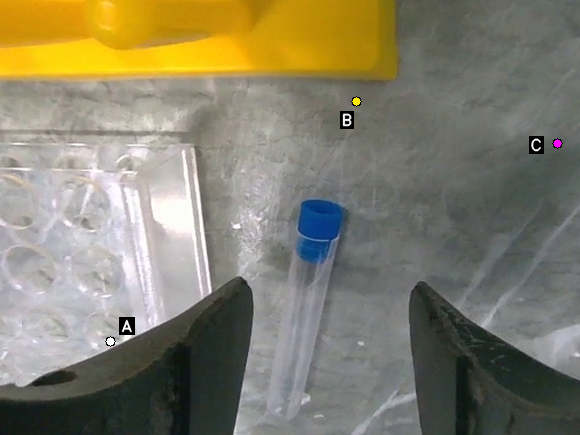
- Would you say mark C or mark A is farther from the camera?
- Mark A.
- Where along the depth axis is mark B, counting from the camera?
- 0.142 m.
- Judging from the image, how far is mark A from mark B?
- 0.124 m.
